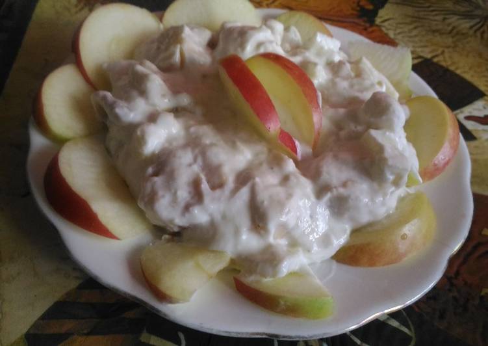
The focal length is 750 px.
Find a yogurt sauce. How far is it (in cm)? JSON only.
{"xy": [240, 165], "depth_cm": 39.1}
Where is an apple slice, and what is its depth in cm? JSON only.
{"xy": [92, 191], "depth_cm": 38.1}
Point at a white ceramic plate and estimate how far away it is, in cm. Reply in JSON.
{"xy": [339, 281], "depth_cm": 38.6}
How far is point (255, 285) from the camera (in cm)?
36.5
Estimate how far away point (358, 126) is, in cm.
41.6
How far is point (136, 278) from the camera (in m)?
0.367
